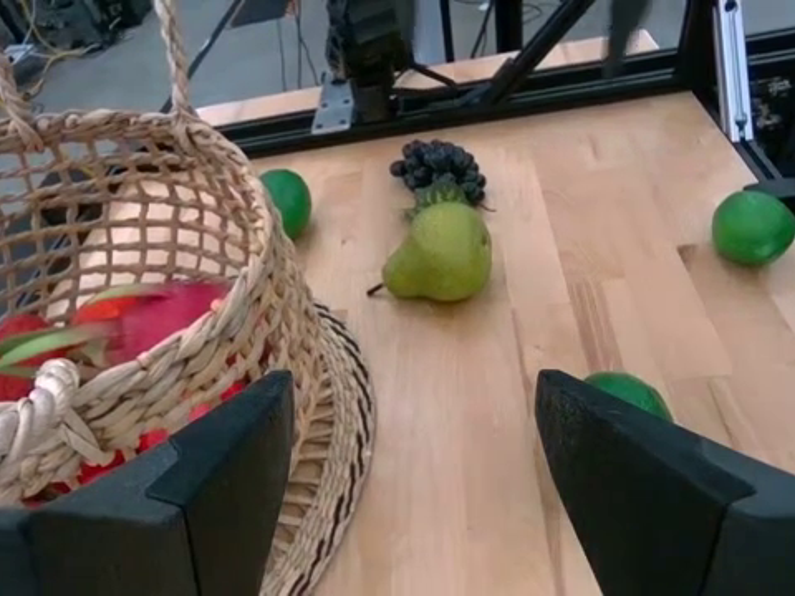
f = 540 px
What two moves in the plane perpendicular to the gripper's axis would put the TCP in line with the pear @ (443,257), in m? Right: 0.049 metres / down: 0.054 metres
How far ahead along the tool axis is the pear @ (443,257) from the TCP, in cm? Around 30.8 centimetres
